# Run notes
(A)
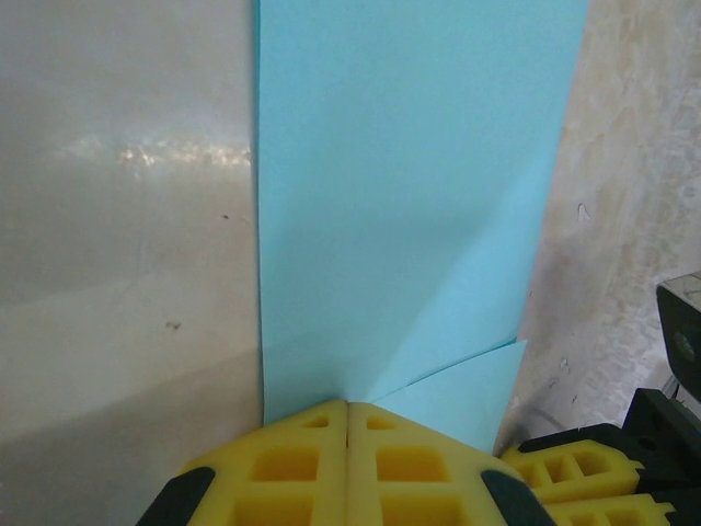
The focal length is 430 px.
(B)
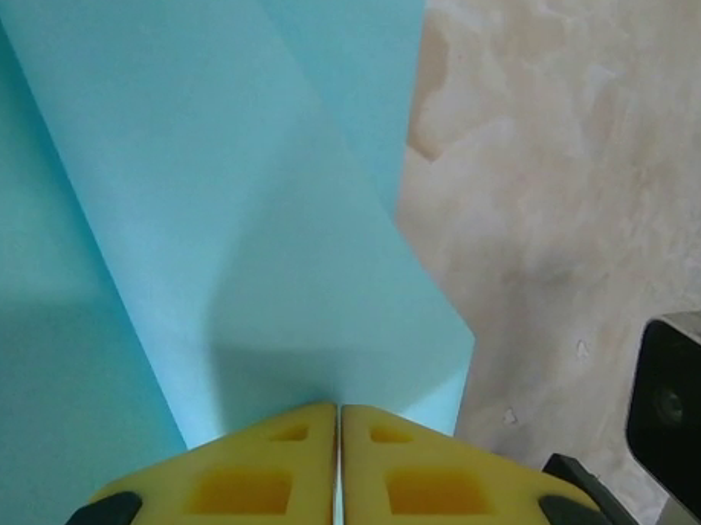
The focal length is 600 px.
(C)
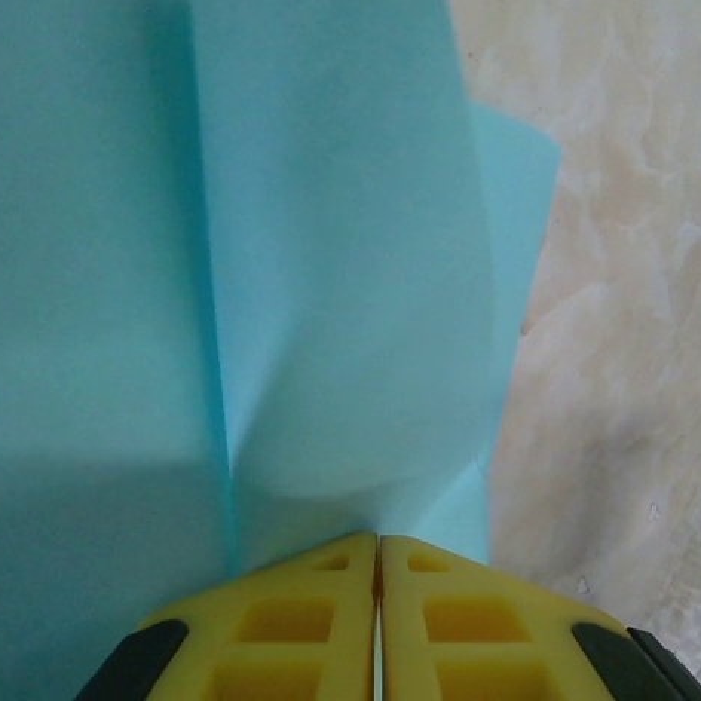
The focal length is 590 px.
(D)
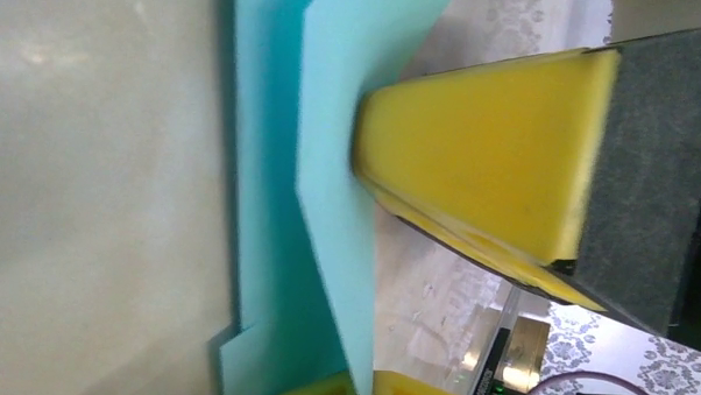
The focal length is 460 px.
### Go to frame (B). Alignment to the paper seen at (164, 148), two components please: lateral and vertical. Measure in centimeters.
Needs 2.2 centimetres to the left and 4.7 centimetres up to point at the paper seen at (164, 148).

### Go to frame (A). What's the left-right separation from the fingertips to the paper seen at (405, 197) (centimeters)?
1.3 centimetres to the right, roughly.

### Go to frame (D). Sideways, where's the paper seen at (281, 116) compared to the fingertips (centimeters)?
Best guess: 1.3 centimetres to the left.

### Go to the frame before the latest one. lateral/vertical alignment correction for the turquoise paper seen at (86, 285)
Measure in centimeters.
The move is 2.8 centimetres to the left and 5.3 centimetres up.

